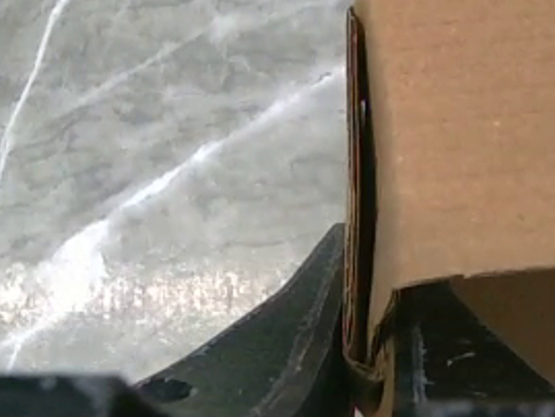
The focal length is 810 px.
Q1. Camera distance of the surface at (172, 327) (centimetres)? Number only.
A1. 20

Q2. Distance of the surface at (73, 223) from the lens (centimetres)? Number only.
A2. 20

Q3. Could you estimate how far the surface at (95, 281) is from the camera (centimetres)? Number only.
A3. 20

